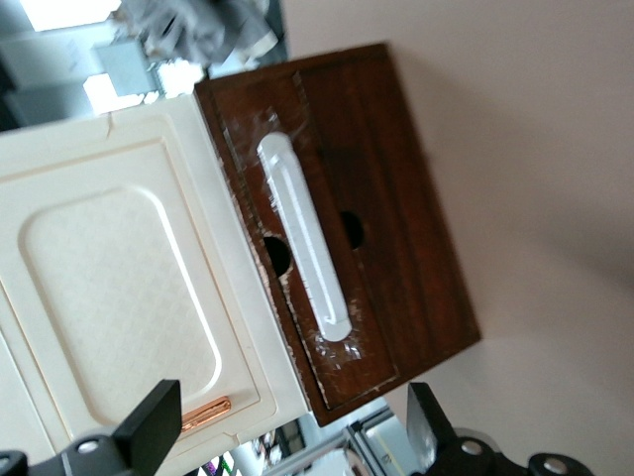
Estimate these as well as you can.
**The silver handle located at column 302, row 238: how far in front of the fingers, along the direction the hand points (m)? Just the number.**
0.204

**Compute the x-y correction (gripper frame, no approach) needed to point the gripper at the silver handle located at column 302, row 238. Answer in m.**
left: 0.003, up: 0.024

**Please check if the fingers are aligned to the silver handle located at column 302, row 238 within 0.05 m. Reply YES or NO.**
YES.

